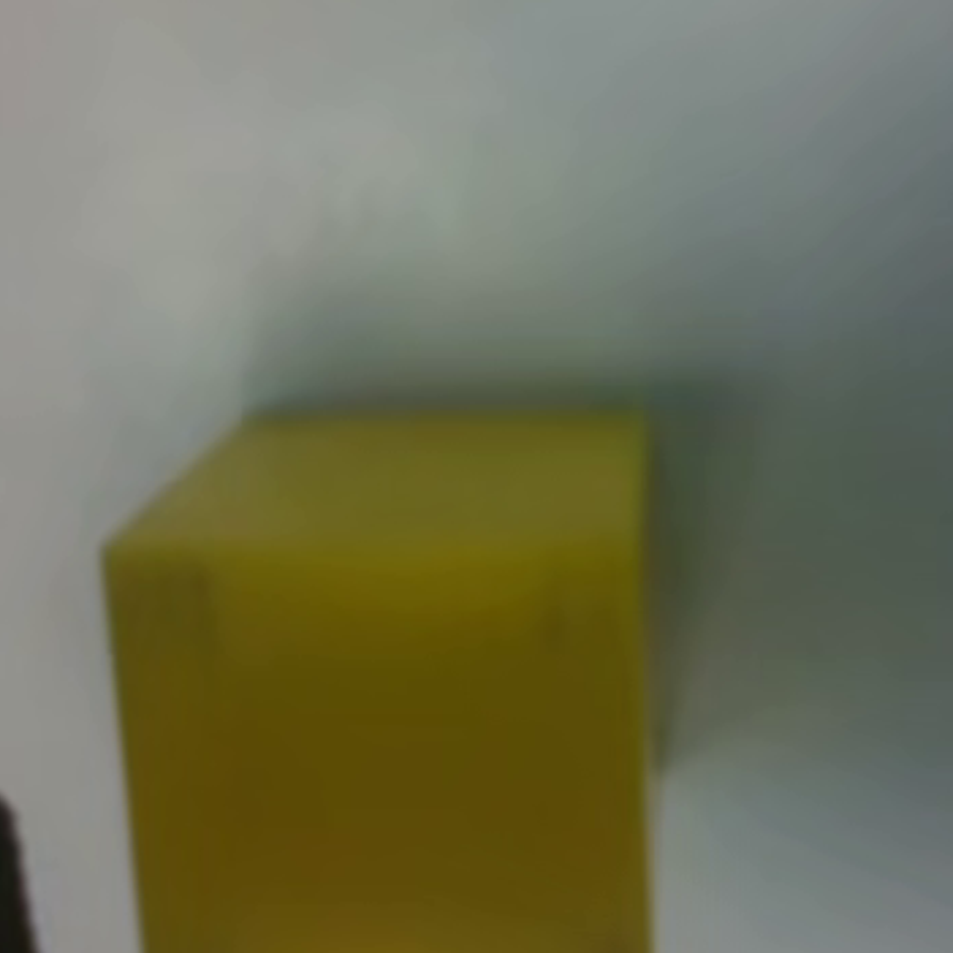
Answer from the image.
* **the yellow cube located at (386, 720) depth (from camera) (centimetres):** 12.2
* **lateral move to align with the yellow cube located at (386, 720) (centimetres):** left: 1.9
